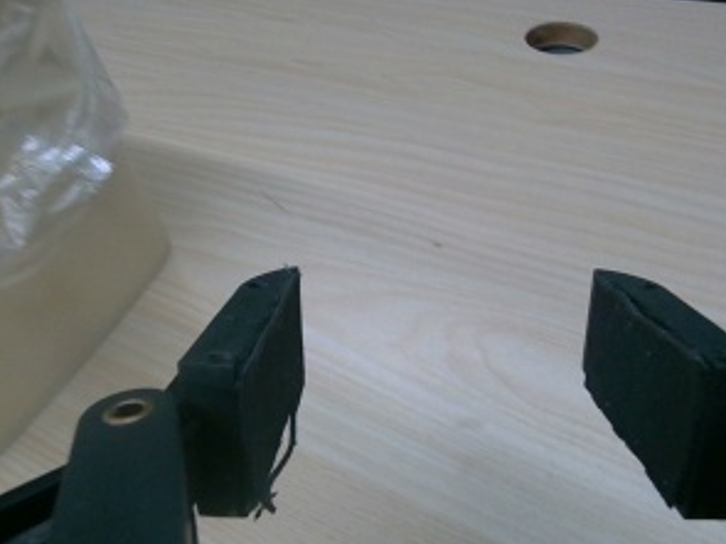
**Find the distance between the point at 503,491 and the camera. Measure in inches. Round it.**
around 7 inches

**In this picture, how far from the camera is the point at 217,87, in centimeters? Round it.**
around 37 centimeters

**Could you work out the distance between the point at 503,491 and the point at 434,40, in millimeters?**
around 316 millimeters

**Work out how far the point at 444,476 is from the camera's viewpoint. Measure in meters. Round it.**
around 0.18 meters

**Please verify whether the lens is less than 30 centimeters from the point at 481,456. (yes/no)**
yes

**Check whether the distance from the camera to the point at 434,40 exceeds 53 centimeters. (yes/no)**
no

